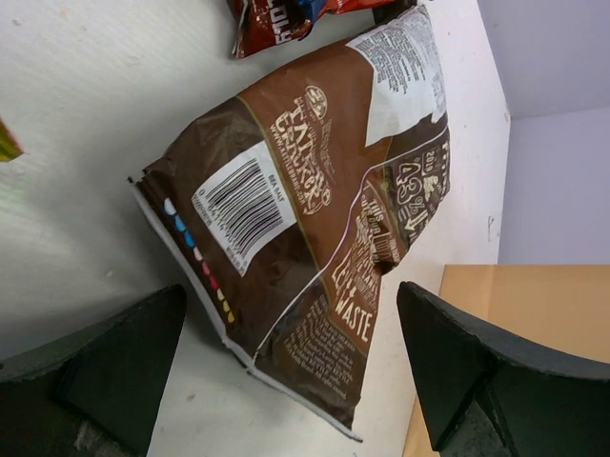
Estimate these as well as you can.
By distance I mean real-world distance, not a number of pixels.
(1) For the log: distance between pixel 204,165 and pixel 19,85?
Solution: 5.8 centimetres
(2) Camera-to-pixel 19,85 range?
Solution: 10.9 centimetres
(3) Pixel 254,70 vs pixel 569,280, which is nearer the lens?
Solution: pixel 254,70
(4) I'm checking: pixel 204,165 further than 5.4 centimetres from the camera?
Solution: yes
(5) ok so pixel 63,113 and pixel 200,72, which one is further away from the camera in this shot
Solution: pixel 200,72
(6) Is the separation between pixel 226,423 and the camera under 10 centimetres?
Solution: no
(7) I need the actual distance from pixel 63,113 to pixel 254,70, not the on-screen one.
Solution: 9.3 centimetres
